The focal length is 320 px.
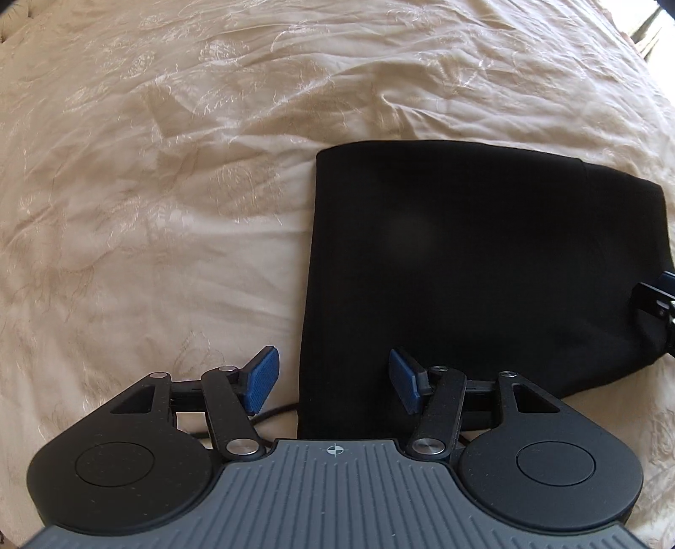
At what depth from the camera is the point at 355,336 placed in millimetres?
170

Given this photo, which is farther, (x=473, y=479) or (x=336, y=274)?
(x=336, y=274)

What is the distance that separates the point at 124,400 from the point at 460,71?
338 mm

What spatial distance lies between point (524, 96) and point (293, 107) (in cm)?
22.4

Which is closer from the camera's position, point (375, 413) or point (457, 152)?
point (375, 413)

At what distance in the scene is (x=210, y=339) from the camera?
0.178 metres

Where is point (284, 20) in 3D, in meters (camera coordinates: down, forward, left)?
(-0.296, 0.258, 0.055)

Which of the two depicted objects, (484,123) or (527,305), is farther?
(484,123)

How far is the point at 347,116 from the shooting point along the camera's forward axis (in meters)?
0.216

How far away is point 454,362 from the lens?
16.3cm

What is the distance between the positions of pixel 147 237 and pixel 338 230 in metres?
0.138

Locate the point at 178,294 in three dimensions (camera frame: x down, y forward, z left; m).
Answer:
(0.008, 0.185, 0.101)

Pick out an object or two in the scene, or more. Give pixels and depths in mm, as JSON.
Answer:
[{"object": "pants", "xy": [477, 270], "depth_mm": 176}]

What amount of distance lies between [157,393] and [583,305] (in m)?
0.247

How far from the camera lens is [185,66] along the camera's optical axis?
0.244 metres

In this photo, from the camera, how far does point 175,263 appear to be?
0.624ft

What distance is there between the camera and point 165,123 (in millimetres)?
222

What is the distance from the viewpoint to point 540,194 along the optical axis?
0.594ft
